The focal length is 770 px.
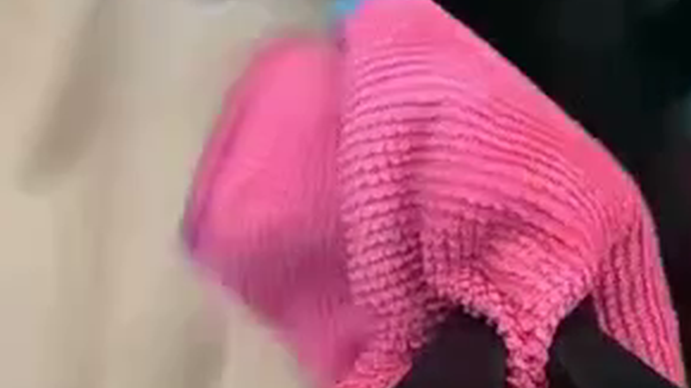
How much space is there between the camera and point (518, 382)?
0.081 metres

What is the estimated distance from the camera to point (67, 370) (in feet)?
1.010

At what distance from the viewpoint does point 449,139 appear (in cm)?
9.7

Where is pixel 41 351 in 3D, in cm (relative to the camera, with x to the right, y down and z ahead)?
(-11.4, 6.0, 31.0)

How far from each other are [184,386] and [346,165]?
0.235 metres

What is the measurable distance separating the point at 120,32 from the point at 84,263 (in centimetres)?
15.5

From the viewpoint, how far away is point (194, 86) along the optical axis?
428 mm

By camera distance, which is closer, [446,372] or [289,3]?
[446,372]

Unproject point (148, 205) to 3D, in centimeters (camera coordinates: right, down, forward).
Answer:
(-8.8, 0.5, 36.9)

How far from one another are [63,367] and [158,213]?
0.086 metres

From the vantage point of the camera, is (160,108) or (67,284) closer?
(67,284)

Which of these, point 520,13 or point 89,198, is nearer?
point 520,13

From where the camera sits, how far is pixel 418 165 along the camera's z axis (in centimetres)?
9.7

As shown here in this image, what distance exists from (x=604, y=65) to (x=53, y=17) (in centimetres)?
35.8

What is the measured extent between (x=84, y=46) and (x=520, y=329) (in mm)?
383

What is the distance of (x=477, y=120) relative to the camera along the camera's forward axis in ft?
0.318

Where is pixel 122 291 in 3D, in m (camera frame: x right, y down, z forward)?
(-0.091, 0.041, 0.336)

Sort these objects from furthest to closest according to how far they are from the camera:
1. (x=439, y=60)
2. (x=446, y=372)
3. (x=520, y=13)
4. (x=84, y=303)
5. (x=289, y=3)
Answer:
1. (x=289, y=3)
2. (x=84, y=303)
3. (x=520, y=13)
4. (x=439, y=60)
5. (x=446, y=372)

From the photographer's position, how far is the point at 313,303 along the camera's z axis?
0.112m

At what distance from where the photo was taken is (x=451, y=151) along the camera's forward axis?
0.096m

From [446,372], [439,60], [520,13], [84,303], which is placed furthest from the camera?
[84,303]

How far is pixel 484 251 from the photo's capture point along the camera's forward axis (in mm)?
90
